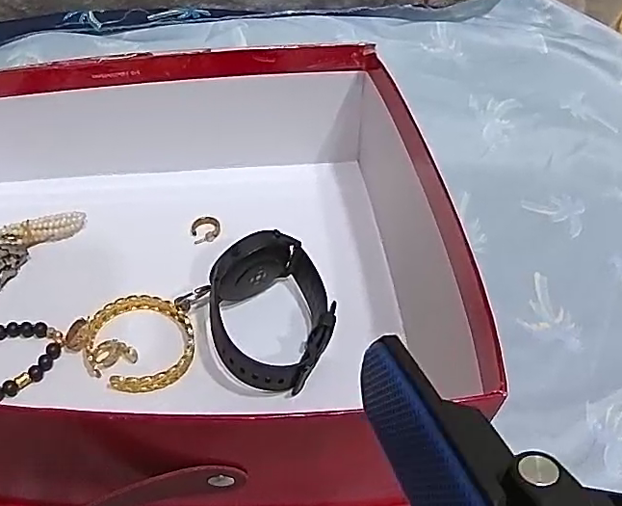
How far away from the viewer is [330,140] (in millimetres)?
402

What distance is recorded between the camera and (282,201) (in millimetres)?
389

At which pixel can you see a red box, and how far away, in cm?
(149, 455), 19.2 cm

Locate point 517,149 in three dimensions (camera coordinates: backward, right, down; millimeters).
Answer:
(-428, 159, -72)

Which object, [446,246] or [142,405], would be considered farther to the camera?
[142,405]

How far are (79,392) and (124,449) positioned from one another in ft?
0.34

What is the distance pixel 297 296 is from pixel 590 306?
0.18 metres

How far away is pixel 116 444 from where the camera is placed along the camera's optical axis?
18.5cm

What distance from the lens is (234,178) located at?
40.2 cm

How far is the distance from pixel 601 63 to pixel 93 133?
0.43 meters

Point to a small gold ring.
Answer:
[204, 226]

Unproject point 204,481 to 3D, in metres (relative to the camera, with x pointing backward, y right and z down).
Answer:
(-0.206, -0.035, 0.084)

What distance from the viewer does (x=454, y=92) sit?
0.45 meters

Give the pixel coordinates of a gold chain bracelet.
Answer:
(149,345)

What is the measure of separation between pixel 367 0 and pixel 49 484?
0.47m

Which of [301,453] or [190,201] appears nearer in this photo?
[301,453]

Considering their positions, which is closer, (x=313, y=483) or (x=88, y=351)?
(x=313, y=483)

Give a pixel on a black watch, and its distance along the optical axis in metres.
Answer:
[270, 311], 0.324 metres

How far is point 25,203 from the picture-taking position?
1.236 ft

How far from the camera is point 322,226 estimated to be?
1.231 ft

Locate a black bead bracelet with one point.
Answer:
(4, 359)

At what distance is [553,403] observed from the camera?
0.959 ft
